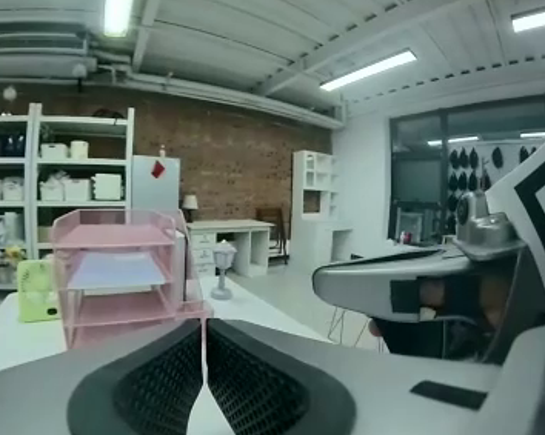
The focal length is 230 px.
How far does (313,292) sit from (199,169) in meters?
2.19

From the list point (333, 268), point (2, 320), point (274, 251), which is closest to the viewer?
point (333, 268)

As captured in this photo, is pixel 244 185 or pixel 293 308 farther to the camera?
pixel 244 185

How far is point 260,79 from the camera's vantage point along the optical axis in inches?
126.30

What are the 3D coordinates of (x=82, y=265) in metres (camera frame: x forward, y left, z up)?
(0.396, 0.407, -0.115)

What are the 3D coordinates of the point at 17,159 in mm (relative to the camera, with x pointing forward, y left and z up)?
(1264, 2269, 534)

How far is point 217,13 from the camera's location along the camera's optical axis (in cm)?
173.8

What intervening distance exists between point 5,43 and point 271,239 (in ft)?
14.28

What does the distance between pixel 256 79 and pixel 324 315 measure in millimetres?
3230

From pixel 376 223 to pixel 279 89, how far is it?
2.73 metres

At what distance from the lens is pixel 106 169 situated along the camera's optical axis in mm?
2074

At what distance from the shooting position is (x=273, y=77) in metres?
3.11

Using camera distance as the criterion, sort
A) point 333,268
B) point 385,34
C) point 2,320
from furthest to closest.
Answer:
point 385,34, point 2,320, point 333,268

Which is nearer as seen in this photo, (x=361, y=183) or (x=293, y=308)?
(x=293, y=308)

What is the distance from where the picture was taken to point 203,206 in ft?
10.35

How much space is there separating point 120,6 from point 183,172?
2.11 metres

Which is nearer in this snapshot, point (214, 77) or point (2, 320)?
point (2, 320)

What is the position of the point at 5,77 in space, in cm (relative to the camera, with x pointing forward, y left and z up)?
(125.4, 293.2, 167.0)

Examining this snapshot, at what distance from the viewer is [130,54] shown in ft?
6.75

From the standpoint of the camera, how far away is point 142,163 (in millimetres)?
2064

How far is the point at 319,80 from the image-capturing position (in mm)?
3060

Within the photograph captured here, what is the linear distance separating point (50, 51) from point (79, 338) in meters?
2.75

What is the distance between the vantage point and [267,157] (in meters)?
3.73
